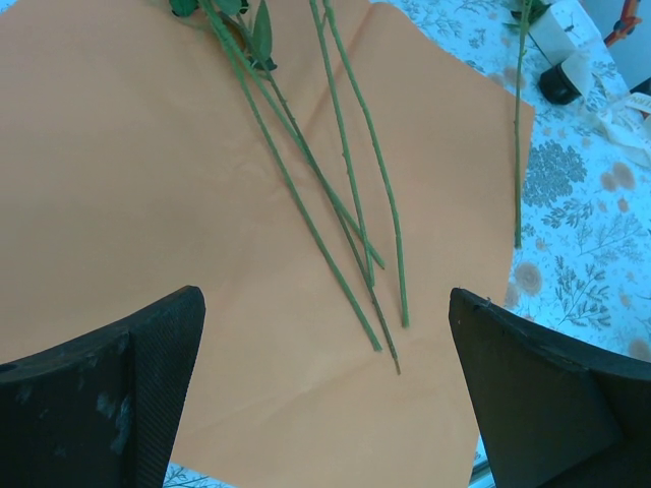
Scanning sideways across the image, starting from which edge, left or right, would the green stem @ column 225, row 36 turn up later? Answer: right
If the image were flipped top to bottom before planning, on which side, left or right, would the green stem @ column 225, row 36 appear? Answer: left
